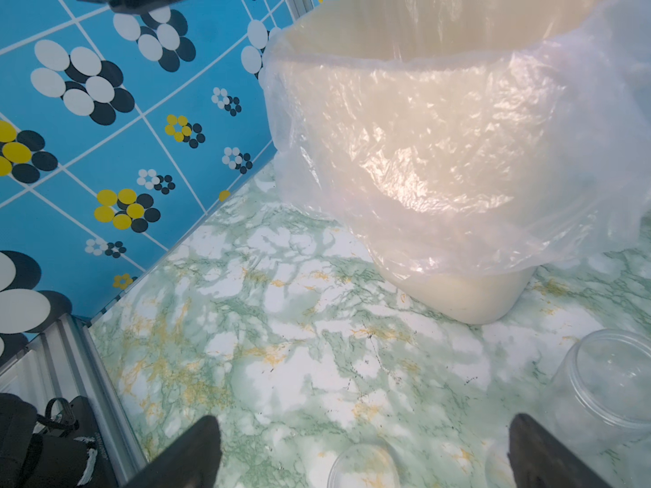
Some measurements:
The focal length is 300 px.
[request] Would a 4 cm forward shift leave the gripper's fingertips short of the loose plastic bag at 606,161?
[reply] Yes.
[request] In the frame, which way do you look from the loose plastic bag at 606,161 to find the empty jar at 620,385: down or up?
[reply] Down.
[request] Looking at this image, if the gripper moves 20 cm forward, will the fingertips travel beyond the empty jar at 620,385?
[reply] Yes.
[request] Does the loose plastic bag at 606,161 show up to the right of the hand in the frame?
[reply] Yes.
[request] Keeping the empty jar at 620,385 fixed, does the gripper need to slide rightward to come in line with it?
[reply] Yes.
